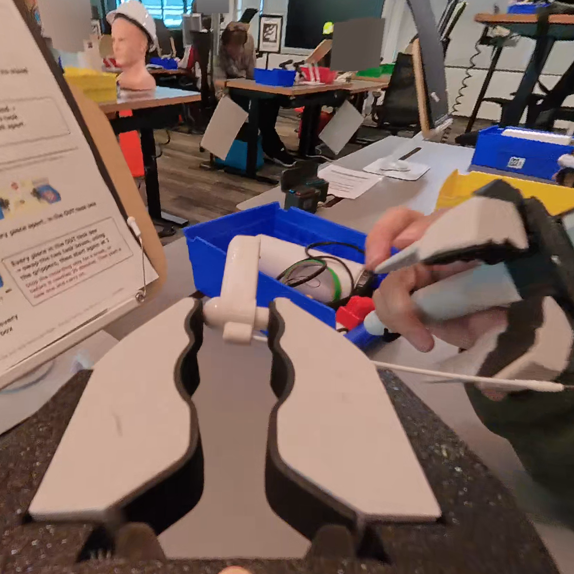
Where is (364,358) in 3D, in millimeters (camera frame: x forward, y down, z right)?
(99, 19, 19)

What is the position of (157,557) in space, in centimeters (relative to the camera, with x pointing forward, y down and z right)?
(4.9, 4.0, -1.9)

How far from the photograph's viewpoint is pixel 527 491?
376mm

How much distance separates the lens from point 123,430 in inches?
2.74

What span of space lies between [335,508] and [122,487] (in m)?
0.037

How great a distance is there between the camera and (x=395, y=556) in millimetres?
55

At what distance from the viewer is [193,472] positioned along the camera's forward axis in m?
0.065

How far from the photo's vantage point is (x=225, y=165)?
384.0 centimetres

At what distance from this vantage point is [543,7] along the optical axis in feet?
7.803

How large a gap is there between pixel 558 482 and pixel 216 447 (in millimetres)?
310

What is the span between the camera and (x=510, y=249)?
0.198 metres

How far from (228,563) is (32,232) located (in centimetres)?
36.6

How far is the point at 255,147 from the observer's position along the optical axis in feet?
11.419

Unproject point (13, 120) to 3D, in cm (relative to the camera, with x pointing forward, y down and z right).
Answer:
(32.7, -14.8, -24.8)

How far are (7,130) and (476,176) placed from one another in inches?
35.70

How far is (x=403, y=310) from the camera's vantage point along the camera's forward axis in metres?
0.263
